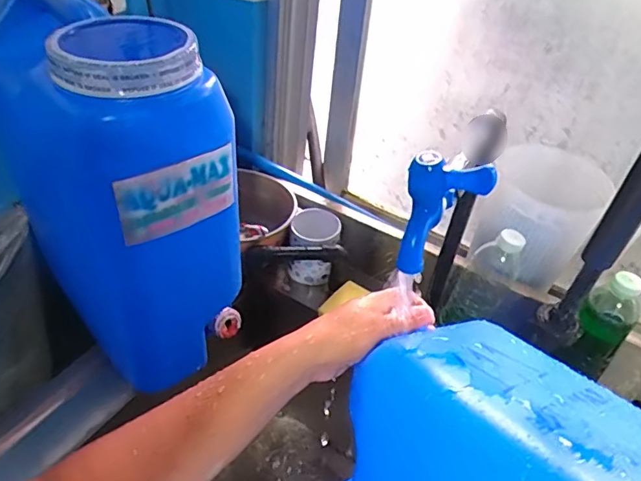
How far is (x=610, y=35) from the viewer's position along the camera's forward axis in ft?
2.041

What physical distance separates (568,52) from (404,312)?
449mm

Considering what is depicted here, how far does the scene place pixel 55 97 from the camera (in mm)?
432

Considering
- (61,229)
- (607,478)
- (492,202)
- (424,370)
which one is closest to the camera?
(607,478)

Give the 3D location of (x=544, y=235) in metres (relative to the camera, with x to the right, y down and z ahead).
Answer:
(0.278, -0.006, 0.632)

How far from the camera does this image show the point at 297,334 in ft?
1.331

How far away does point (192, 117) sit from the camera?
444 mm

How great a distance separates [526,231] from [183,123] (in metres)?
0.434

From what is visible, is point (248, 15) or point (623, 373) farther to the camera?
point (248, 15)

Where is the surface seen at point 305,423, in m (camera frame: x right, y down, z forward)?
(-0.030, 0.373, 1.021)

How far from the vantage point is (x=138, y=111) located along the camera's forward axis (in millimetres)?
415

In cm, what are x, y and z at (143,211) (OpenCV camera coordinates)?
(-16.2, -2.7, 45.8)

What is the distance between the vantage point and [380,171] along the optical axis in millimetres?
927

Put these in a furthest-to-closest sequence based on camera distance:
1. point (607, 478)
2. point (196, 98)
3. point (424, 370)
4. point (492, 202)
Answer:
point (492, 202)
point (196, 98)
point (424, 370)
point (607, 478)

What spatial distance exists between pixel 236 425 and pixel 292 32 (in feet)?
2.094

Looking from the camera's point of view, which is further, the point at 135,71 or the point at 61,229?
the point at 61,229

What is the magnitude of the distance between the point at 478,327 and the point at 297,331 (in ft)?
0.500

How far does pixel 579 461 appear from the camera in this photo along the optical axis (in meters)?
0.282

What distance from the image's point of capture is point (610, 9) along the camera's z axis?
0.609m

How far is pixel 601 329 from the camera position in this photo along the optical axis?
23.56 inches

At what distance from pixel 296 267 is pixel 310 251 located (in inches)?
2.80

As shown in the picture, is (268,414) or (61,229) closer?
(268,414)

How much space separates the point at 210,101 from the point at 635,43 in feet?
1.680
